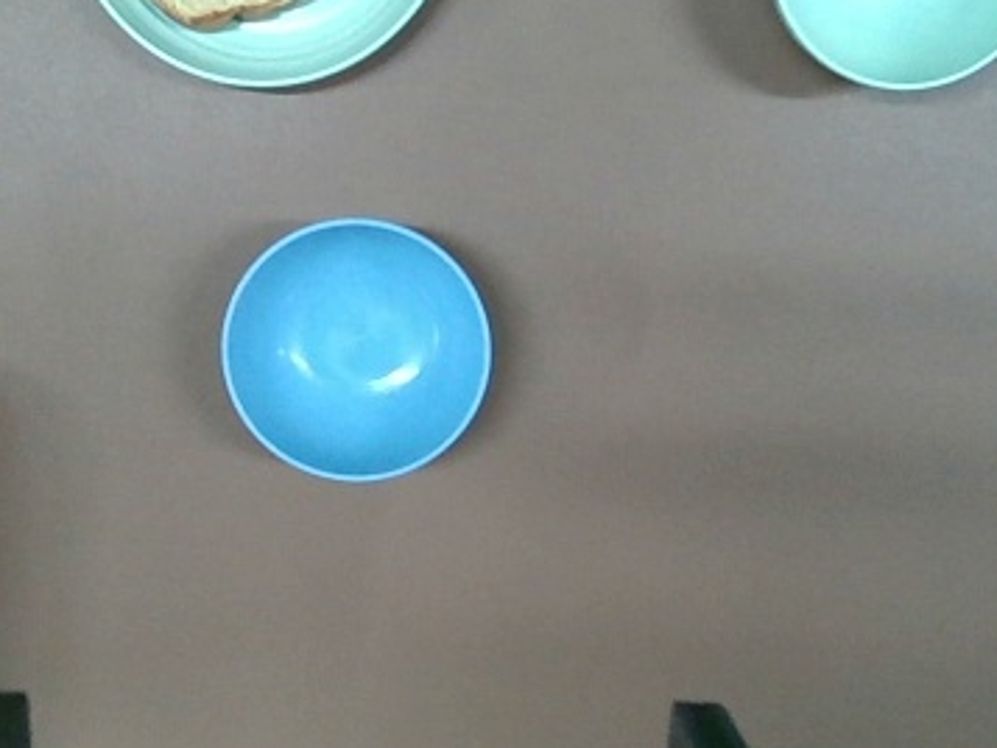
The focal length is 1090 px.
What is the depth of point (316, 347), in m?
0.59
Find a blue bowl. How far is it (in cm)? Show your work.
Location: (358, 333)
Edges: (224, 348), (490, 348)
Apparent size = 490 − 224 = 266 px
Real size ≈ 13.8 cm
Depth = focal length × real size / apparent size = 1090 × 13.8 / 266 = 56.5 cm
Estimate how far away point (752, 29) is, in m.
0.57
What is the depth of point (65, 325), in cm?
60.3
